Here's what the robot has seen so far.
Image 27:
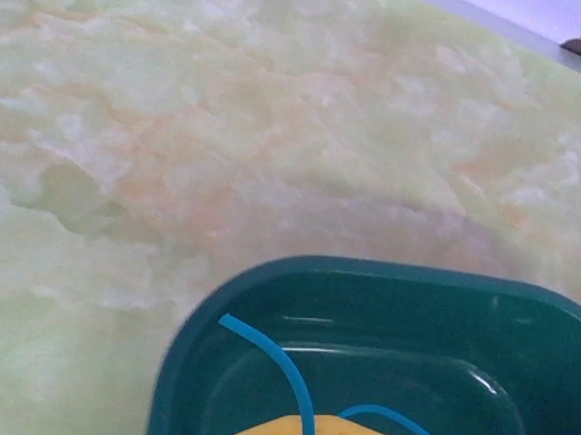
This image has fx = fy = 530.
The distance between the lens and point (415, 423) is 8.0 inches.
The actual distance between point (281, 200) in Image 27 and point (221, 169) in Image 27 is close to 1.3 inches.
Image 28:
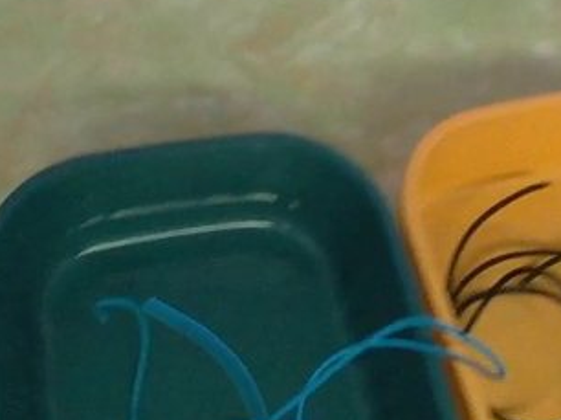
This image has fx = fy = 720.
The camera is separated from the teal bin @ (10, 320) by 10.9 inches.
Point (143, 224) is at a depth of 12.9 inches.
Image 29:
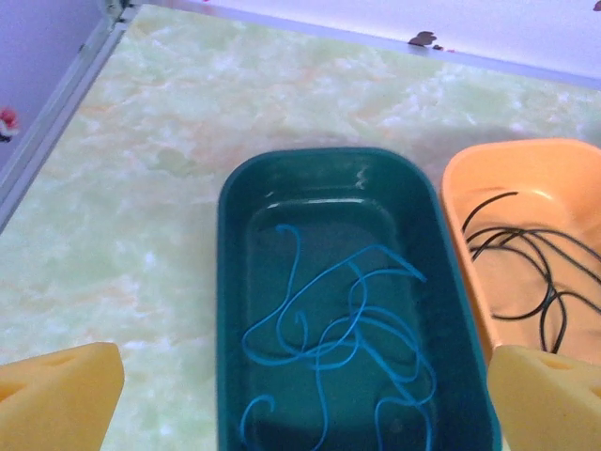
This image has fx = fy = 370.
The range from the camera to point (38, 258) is 12.1 inches.
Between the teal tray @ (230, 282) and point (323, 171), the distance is 4.7 inches.
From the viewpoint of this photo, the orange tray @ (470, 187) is 13.6 inches away.
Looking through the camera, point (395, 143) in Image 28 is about 15.1 inches away.
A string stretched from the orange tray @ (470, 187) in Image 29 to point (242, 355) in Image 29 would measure 9.9 inches.
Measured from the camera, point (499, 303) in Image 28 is 13.8 inches away.
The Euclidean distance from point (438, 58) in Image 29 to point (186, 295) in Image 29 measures 15.7 inches.
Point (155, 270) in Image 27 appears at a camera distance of 8.7 inches.
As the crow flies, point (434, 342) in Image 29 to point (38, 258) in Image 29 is 12.9 inches.
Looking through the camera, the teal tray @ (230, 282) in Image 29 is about 10.2 inches away.
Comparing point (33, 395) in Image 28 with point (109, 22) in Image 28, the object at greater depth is point (109, 22) in Image 28.
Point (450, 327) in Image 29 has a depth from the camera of 10.1 inches.
